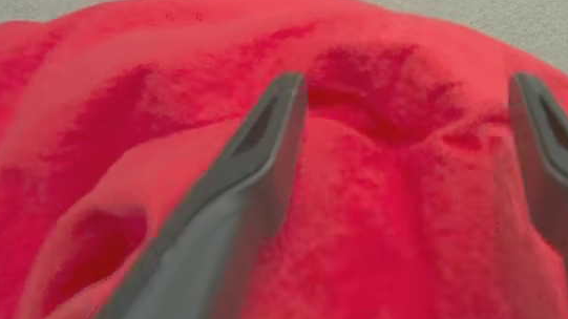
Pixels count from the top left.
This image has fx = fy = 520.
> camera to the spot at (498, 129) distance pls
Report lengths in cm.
9.8 centimeters
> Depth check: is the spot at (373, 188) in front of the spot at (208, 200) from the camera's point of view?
No
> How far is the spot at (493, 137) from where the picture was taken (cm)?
9.7 centimeters
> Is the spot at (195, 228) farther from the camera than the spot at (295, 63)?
No
